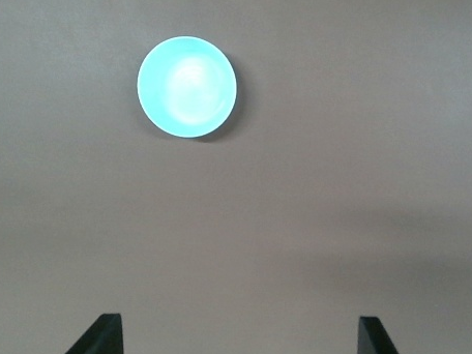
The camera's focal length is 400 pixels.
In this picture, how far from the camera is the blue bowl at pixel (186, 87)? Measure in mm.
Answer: approx. 521 mm
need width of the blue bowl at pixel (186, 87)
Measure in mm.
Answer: approx. 124 mm
